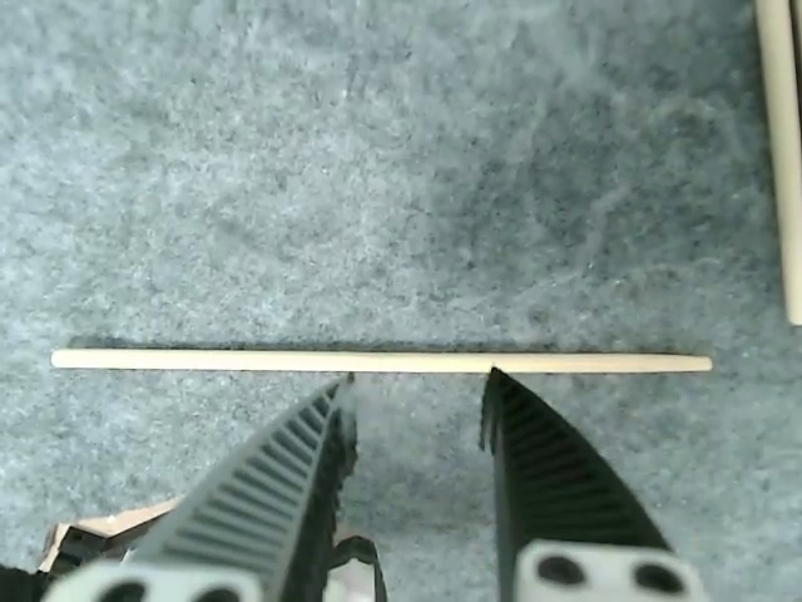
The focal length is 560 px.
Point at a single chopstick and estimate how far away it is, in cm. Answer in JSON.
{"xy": [377, 363], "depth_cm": 17.1}
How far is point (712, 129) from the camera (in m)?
0.138
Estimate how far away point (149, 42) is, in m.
0.129
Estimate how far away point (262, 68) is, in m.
0.132
